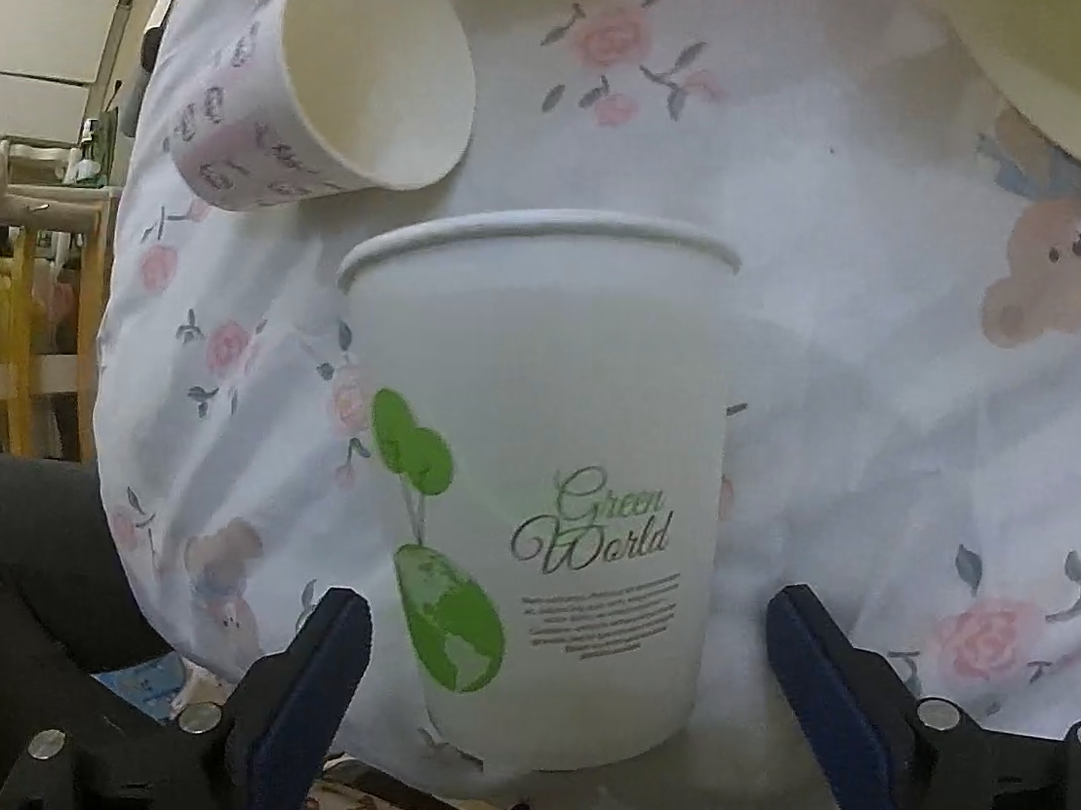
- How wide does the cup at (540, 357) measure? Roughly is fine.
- 52 millimetres
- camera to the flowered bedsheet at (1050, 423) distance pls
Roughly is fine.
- 87 millimetres
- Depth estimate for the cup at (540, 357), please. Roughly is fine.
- 73 millimetres
